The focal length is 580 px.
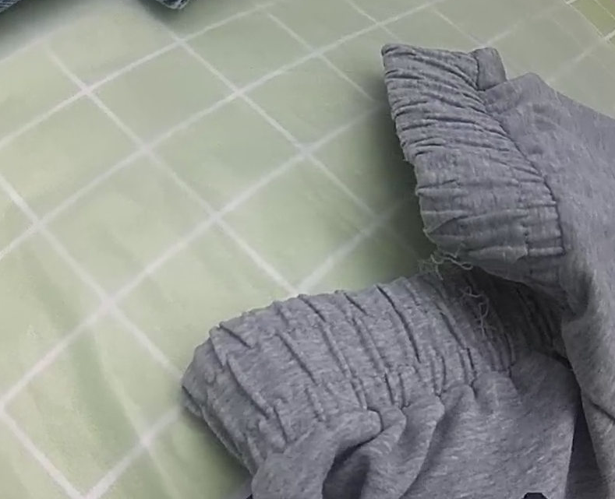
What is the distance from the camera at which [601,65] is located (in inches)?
13.51

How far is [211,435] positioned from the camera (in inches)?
6.44

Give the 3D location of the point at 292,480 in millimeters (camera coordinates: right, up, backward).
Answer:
(-5, -56, -134)

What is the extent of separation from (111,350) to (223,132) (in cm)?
9.3

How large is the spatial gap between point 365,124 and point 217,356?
128 mm

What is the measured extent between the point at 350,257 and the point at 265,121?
6.5cm

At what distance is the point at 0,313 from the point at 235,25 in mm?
158

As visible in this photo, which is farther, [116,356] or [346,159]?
[346,159]

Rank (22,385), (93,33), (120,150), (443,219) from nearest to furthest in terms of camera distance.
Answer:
(22,385), (443,219), (120,150), (93,33)

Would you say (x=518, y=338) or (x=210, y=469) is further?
(x=518, y=338)

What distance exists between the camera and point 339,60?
0.842 feet

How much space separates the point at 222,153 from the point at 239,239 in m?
0.037

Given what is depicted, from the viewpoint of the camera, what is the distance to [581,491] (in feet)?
0.525

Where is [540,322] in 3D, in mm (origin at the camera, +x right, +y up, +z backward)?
(78, -23, -185)

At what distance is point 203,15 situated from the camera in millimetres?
246

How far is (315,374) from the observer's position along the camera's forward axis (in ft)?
0.504

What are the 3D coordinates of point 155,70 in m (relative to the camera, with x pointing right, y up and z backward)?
(-0.062, 0.074, -0.224)

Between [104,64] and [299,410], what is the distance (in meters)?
0.159

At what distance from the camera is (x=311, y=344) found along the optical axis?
0.521 ft

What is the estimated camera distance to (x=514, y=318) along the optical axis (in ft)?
0.609

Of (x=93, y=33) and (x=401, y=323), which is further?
(x=93, y=33)

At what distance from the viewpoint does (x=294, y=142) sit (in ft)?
0.740

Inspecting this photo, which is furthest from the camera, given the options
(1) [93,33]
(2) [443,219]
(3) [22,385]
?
(1) [93,33]
